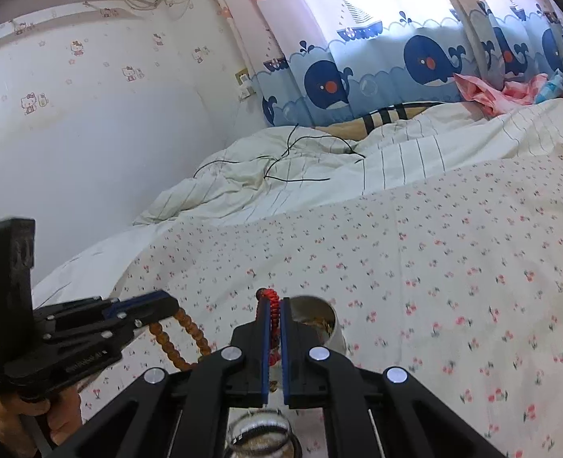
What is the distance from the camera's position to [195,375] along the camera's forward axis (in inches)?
2.56

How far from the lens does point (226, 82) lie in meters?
1.129

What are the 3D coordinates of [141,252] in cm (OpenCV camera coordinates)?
(-32.8, 5.0, 51.0)

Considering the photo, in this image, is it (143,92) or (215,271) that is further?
(143,92)

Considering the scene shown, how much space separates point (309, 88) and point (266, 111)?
0.801 ft

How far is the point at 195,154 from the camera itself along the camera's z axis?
112.7cm

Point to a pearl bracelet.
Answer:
[262, 450]

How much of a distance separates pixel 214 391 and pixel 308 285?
0.309 m

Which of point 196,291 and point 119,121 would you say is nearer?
point 196,291

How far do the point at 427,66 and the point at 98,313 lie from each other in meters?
1.200

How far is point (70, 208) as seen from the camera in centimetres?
62.4

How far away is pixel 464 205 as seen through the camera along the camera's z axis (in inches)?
13.27

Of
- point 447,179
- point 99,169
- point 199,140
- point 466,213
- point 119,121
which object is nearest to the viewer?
point 466,213

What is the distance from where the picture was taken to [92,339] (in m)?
0.101

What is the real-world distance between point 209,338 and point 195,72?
54.48 inches

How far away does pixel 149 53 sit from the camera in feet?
3.045

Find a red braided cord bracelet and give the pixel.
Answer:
(271, 297)

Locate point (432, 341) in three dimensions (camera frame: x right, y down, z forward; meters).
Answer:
(0.142, 0.102, 0.182)

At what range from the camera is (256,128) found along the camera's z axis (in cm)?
119.5
